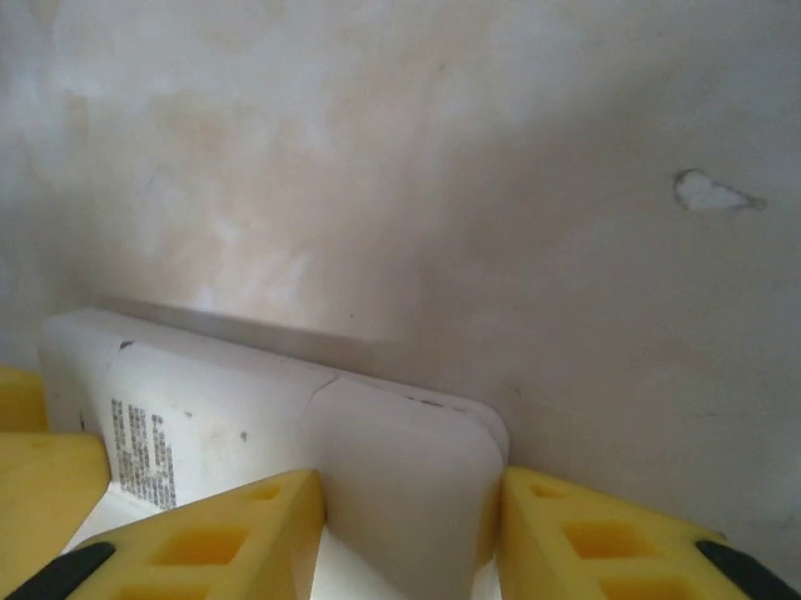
### Compute the lateral displacement of the remote control at (225, 400) from the center of the fingertips.
1.4 inches left.

### camera image wise should i go up or down to be aiming at the remote control at (225, 400)
Up.

### How far must the end effector move forward until its tips are level with the remote control at (225, 400)?
0.5 inches.

